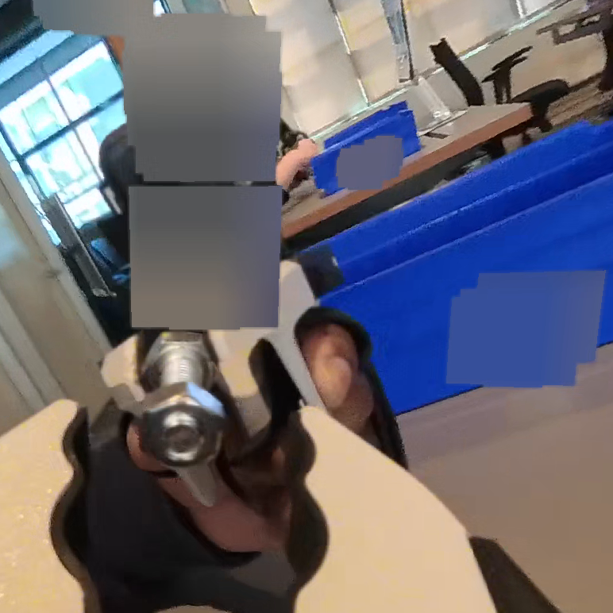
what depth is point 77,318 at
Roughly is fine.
around 166 in
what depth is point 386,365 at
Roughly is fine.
around 18 in
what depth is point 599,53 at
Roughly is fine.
around 222 in
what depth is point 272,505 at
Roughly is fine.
around 9 in
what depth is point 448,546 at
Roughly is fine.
around 4 in
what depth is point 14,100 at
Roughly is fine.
around 199 in
